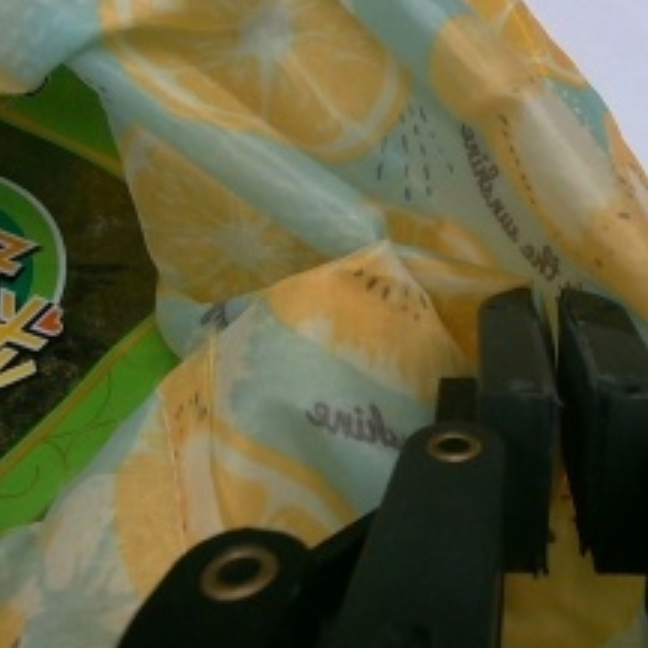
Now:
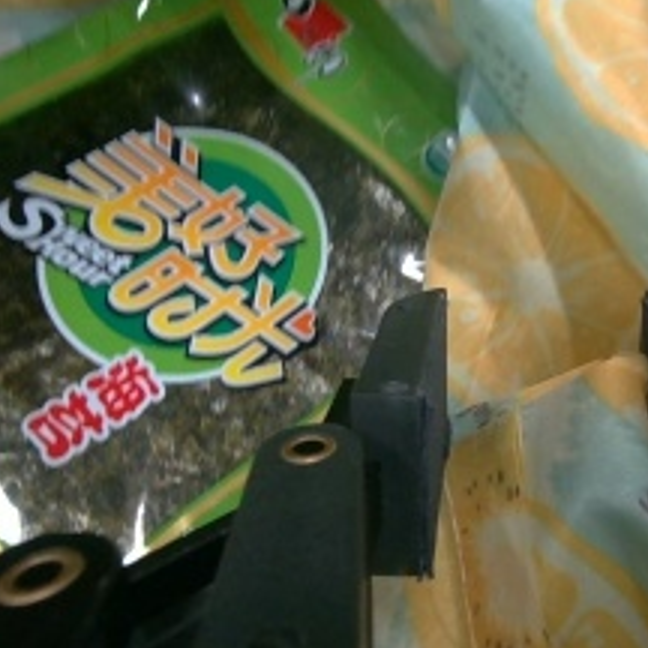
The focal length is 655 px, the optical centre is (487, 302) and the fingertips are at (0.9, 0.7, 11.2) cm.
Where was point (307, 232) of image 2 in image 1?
[42, 241]
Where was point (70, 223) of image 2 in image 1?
out of view
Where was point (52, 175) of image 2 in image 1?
out of view
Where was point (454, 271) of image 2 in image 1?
[166, 251]
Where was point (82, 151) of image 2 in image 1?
out of view
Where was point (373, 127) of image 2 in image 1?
[92, 134]
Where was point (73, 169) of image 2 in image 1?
out of view
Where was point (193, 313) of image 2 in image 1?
out of view
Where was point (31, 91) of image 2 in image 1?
out of view
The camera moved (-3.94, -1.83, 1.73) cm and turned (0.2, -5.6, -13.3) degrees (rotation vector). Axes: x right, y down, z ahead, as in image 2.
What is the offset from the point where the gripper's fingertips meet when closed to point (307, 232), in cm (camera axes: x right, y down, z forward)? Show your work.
In image 1: (42, 241)
Lens distortion: small
Without the rotation = (42, 241) rotated by (-0.2, 5.6, 13.3) degrees = (153, 159)
Shift in x = 153 - 307 = -154 px
Pixels from centre = 153 - 487 = -334 px
Depth = (focal length * move right - pixels from centre * move ahead) / shift = (655 * (-3.94) - (-334) * 1.73) / (-154) = (-2580.7 - (-577.82)) / (-154) = -2002.88 / (-154) = 13.0 cm
Right of the camera = (x - centre x) * depth / focal length = (307 - 487) * 13.0 / 655 = -3.6 cm
Down from the camera = (y - centre y) * depth / focal length = (232 - 302) * 13.0 / 655 = -1.4 cm
From the fingertips = (right, down, depth) - fingertips = (-3.6, -1.4, 13.0) - (0.9, 0.7, 11.2) = (-4.5, -2.1, 1.8) cm
Would the fingertips close on that exact spot? no
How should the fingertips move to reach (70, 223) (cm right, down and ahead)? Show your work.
In image 1: out of view, so can't triangulate
Estimated depth: about 11.8 cm
Right of the camera = (x - centre x) * depth / focal length = (70 - 487) * 11.8 / 655 = -7.5 cm
Down from the camera = (y - centre y) * depth / focal length = (223 - 302) * 11.8 / 655 = -1.4 cm
From the fingertips = (right, down, depth) - fingertips = (-7.5, -1.4, 11.8) - (0.9, 0.7, 11.2) = (-8.4, -2.1, 0.6) cm
Would the fingertips close on that exact spot? no
